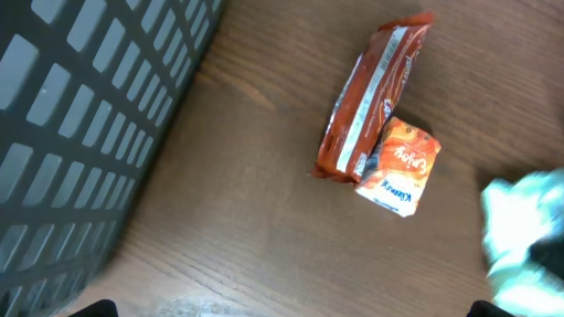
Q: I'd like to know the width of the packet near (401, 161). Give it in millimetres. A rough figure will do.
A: 52 mm
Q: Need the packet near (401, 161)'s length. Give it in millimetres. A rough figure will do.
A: 73 mm
